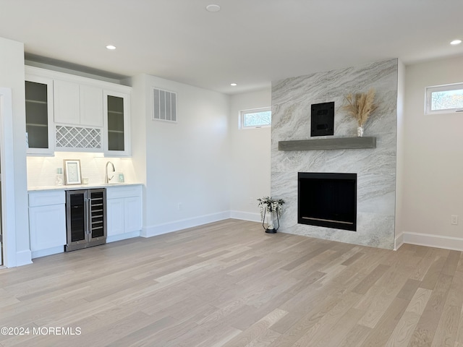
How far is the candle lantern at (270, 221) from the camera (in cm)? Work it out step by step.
Edge pixels: (269, 211), (270, 229)
Real size: about 31.7 cm
Size in the image = sqrt((270 - 269)^2 + (229 - 211)^2) = 18 px
Focal length: about 310 px
Depth = focal length * real size / size in the image = 310 * 31.7 / 18 = 545.9 cm
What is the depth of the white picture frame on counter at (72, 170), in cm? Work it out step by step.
Edge pixels: (72, 159), (72, 184)
Real size: about 38.6 cm
Size in the image = 184 - 159 = 25 px
Depth = focal length * real size / size in the image = 310 * 38.6 / 25 = 478.6 cm
